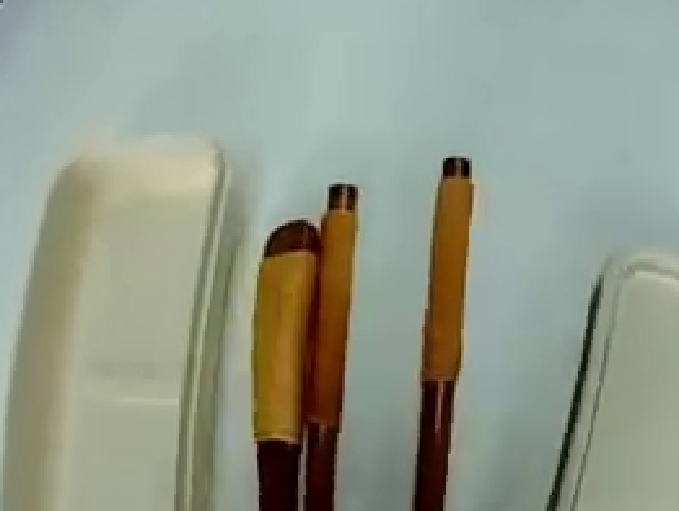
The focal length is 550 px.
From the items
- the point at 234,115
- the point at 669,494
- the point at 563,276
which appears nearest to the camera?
the point at 669,494

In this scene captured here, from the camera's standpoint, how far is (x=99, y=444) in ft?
0.416

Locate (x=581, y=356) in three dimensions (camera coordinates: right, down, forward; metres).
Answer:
(0.059, 0.024, 0.124)

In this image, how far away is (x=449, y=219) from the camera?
14.0 centimetres

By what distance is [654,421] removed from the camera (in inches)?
4.49

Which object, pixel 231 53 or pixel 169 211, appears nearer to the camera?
pixel 169 211

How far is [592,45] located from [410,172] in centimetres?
8.5

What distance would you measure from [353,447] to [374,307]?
3.5cm

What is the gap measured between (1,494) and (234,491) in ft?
0.235

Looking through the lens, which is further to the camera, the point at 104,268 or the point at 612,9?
the point at 612,9

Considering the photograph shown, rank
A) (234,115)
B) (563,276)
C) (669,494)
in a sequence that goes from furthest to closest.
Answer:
(234,115) → (563,276) → (669,494)

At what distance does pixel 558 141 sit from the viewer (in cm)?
15.0

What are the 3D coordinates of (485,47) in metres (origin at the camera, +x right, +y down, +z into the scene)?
(0.045, -0.070, 0.168)

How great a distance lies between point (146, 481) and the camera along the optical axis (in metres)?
0.122

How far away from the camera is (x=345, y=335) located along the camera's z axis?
12.8cm

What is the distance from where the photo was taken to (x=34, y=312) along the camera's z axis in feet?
0.465

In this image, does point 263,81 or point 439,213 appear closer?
point 439,213

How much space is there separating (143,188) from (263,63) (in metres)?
0.057

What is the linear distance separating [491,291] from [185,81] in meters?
0.121

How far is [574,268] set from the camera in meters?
0.134

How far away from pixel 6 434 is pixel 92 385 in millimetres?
32

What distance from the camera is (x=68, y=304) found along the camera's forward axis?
5.66 inches

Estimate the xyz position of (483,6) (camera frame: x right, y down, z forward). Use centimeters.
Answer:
(4.7, -9.1, 17.7)
